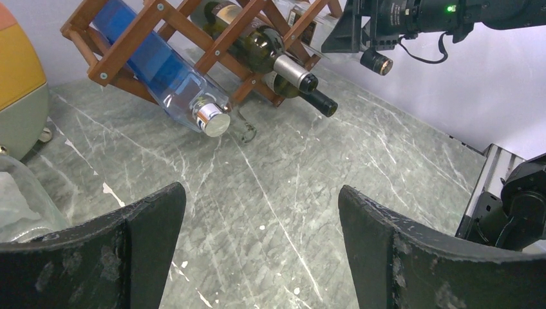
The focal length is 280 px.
> Someone behind the camera is looking at the blue bottle @ <190, 98>. Which way should they turn their head to see the olive-green wine bottle @ <283, 88>, right or left?
A) left
B) right
B
> Rebuilding this photo as paper cutout layers, should the blue bottle @ <190, 98> be placed behind the olive-green wine bottle @ <283, 88>?
A) yes
B) no
B
> With a barrier placed midway between the olive-green wine bottle @ <283, 88> and the blue bottle @ <190, 98>, which side of it in the image, left or right, would the arm reach to grab the olive-green wine bottle @ <283, 88>?
A) right
B) left
A
